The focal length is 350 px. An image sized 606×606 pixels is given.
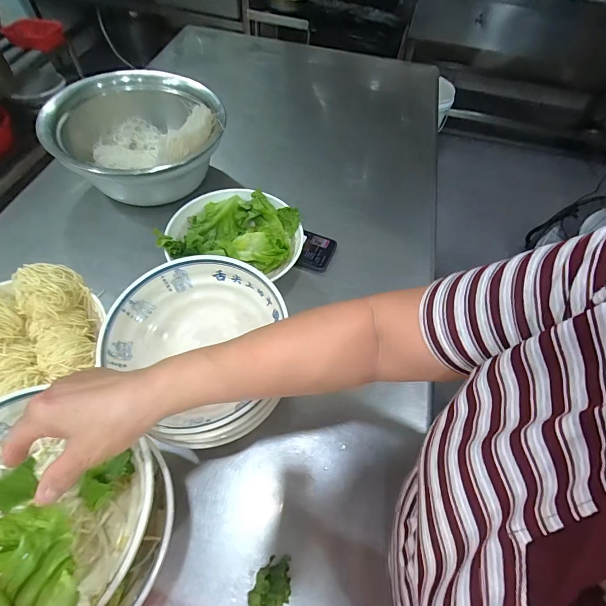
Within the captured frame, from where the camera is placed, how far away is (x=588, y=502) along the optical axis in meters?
0.17

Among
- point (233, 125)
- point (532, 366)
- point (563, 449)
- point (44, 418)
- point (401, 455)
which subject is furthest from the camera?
point (233, 125)

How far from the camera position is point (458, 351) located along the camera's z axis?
262mm

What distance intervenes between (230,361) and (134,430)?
84 mm

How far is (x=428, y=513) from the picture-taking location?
9.13 inches

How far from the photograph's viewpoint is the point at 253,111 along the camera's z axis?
92.5 centimetres

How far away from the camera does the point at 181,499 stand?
0.45m

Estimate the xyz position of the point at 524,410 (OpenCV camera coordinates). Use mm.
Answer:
(128, 62, 202)

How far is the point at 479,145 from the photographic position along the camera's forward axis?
2.05 m

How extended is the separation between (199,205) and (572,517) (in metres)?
0.61

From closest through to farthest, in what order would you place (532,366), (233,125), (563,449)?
(563,449) < (532,366) < (233,125)

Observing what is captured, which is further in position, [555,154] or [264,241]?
[555,154]

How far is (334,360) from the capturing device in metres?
0.31

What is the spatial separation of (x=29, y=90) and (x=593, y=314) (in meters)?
2.40

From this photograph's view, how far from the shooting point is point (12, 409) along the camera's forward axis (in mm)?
348

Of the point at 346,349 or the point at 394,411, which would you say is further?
the point at 394,411

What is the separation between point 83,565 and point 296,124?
92.9cm

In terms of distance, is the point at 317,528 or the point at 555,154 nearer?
the point at 317,528

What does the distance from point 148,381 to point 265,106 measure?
0.90 m

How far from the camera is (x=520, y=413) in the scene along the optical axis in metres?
0.20

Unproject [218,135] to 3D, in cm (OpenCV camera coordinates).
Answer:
(-15.8, -31.1, 65.0)

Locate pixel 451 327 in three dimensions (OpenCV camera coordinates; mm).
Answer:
(111, 19, 260)

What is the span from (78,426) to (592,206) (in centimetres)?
182.6
